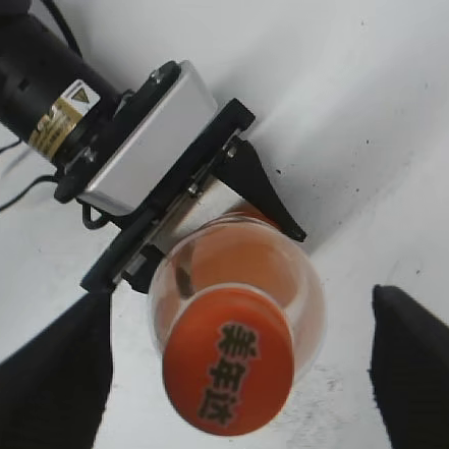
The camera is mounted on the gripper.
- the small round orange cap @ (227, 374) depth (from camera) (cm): 10.6
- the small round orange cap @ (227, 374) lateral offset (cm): 0.4 left
